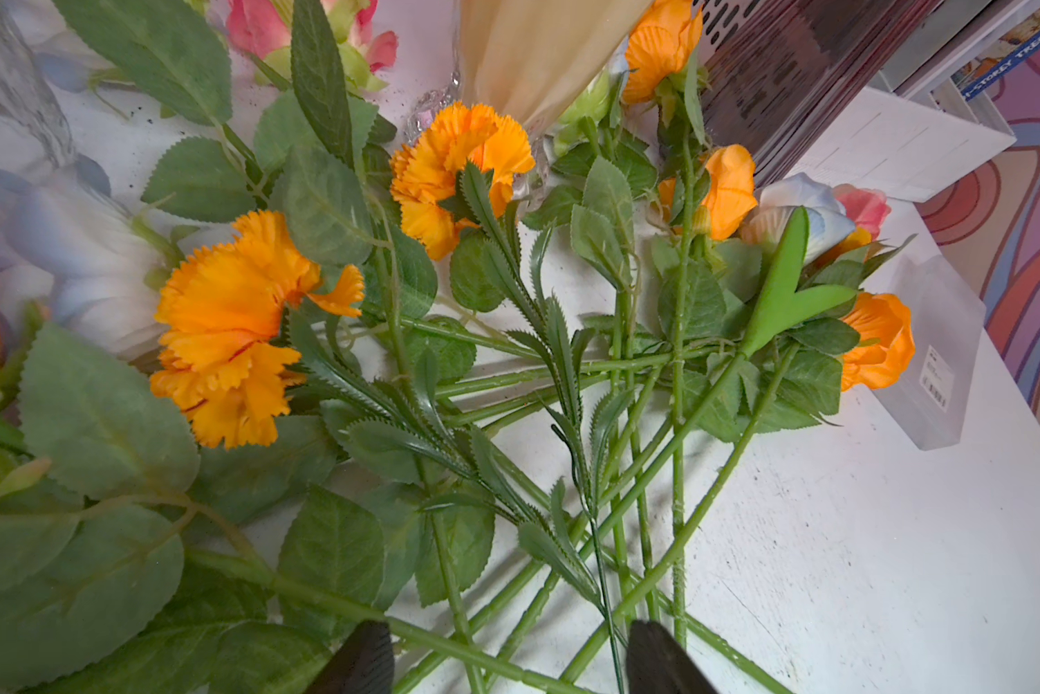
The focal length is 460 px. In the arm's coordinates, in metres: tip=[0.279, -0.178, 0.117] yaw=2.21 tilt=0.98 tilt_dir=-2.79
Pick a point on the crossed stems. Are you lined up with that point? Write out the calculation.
Crossed stems: pixel (486, 666)
Where the gripper would land, going straight down: (420, 640)
Error right in the picture ≈ 0.025 m
Error up in the picture ≈ -0.008 m
Picture right, in the arm's axes = (cos(yaw), sin(yaw)) = (cos(2.21), sin(2.21)) = (-0.597, 0.803)
Picture up, in the arm's axes = (-sin(yaw), cos(yaw)) = (-0.803, -0.597)
Move = error right × picture right + error up × picture up = 0.025 × (-0.597, 0.803) + (-0.008) × (-0.803, -0.597) = (-0.009, 0.025) m
New position = tip + move = (0.279, -0.178) + (-0.009, 0.025) = (0.270, -0.153) m
Length of the move = √((-0.009)² + 0.025²) = 0.027 m
Lined up (within 0.02 m)? 0.027 ≥ 0.02, so no
